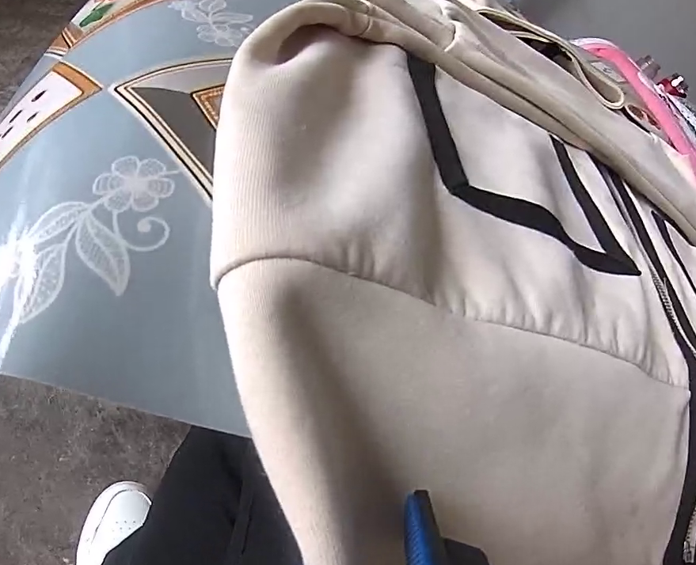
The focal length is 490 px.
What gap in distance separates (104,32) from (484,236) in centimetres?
19.4

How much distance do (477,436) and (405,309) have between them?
0.134 ft

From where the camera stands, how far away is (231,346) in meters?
0.104

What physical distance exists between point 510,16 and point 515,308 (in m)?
0.388

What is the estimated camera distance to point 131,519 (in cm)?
39.4

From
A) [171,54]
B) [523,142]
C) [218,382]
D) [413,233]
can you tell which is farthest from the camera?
[523,142]

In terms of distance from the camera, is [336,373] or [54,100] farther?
[54,100]

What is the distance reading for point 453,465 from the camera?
0.396 ft

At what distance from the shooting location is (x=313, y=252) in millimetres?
119

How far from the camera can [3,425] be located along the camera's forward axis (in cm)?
45.9

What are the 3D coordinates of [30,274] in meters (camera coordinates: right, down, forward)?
(-0.079, -0.006, 0.103)

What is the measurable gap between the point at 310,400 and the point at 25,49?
120.5 cm

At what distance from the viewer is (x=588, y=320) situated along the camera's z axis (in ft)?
0.546

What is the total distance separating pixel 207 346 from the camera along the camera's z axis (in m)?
0.110

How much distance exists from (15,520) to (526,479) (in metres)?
0.544

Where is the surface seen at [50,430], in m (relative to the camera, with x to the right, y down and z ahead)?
(-0.361, 0.158, 0.487)

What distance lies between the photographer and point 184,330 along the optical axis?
0.110 metres

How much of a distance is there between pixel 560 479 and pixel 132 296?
0.139 m

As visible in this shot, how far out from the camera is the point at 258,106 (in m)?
0.149

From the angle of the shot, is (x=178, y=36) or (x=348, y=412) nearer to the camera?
(x=348, y=412)

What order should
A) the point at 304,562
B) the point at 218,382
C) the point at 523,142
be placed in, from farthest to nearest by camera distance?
the point at 523,142 > the point at 218,382 > the point at 304,562

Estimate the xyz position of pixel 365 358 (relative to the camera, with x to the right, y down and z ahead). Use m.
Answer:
(0.004, 0.018, 0.117)

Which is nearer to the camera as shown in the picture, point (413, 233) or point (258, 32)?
point (413, 233)
